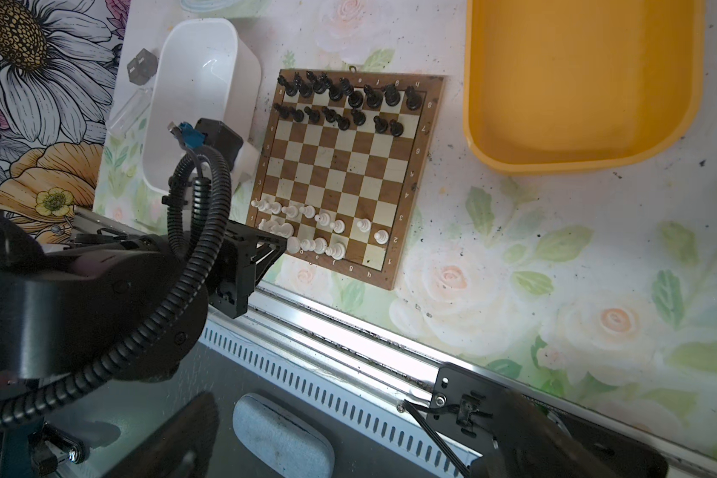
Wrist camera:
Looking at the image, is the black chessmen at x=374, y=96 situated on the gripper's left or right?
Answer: Right
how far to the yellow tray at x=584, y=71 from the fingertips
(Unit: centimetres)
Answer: 36.7 cm
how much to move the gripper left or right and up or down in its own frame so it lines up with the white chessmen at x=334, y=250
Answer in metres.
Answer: Left by 0.024 m and down by 0.082 m
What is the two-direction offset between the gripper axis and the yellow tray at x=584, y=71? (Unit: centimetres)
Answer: Right by 23.3 cm and up by 10.3 cm
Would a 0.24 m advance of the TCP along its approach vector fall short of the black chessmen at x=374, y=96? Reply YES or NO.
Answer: YES
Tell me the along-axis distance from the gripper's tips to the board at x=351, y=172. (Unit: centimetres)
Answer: 30.4 cm
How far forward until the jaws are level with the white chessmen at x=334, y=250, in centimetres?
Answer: 25.5 cm
